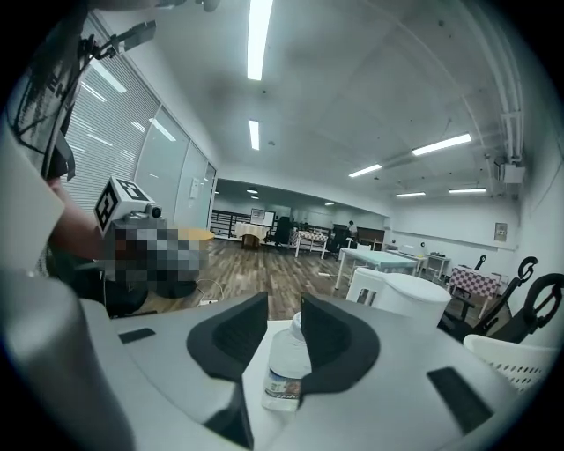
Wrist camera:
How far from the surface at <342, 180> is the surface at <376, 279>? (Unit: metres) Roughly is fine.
5.56m
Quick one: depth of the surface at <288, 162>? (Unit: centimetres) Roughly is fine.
458cm
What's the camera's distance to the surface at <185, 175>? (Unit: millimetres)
2288mm
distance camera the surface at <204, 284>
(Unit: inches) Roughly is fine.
66in
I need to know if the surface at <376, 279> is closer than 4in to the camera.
No
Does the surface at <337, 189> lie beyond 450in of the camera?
No
